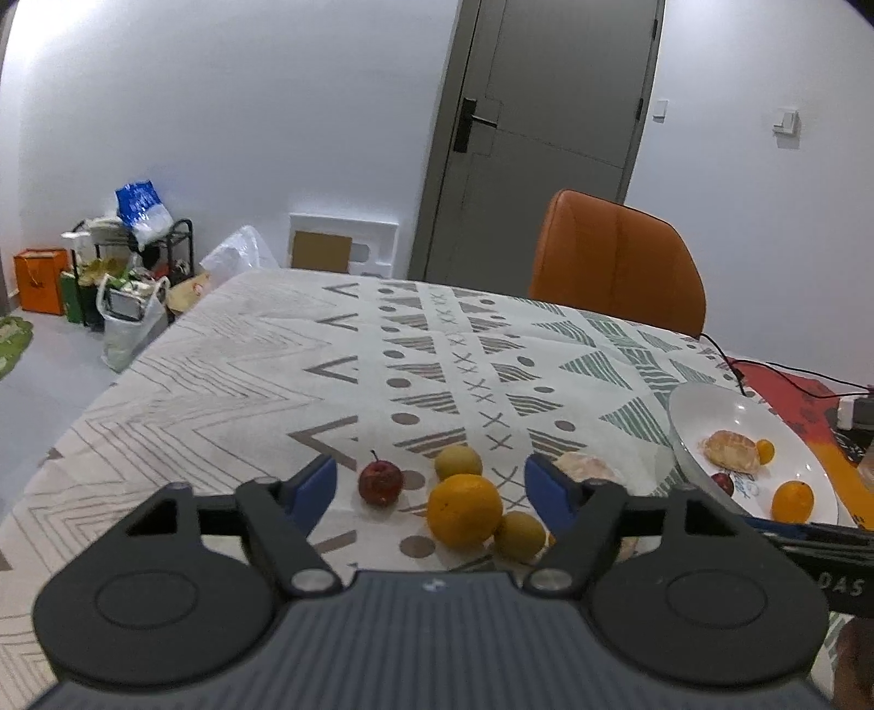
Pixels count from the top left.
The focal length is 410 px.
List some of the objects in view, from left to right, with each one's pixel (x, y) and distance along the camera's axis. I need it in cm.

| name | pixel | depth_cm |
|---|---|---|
| white plastic bag | [124, 339] | 122.9 |
| blue plastic bag | [140, 208] | 127.4 |
| black metal rack | [182, 230] | 147.0 |
| white plastic bag | [245, 249] | 139.3 |
| orange fruit | [464, 510] | 18.5 |
| gray door | [562, 83] | 132.5 |
| brown leather chair | [598, 255] | 76.4 |
| white light switch | [660, 106] | 126.8 |
| white plate | [696, 410] | 31.9 |
| orange fruit | [765, 449] | 28.5 |

